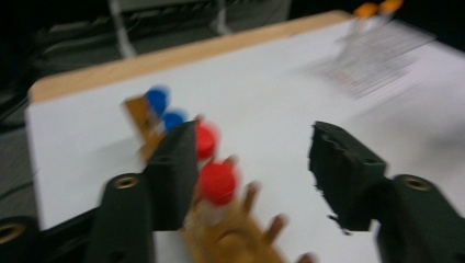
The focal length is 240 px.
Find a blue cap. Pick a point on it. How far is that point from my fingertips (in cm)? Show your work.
Where the fingertips would meet: pixel (252, 147), depth ≈ 11.4 cm
Blue cap: pixel (157, 98), depth ≈ 17.5 cm
Forward = object depth - fingertip depth = 17.5 - 11.4 = 6.1 cm
Right of the fingertips ≈ -6.5 cm
Down from the fingertips ≈ -3.2 cm
Total distance = sqrt(forward^2 + right^2 + down^2) = sqrt(6.1^2 + (-6.5)^2 + (-3.2)^2) = 9.5 cm
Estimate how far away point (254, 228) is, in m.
0.156
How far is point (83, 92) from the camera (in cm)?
35.8
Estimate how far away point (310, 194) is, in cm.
26.5
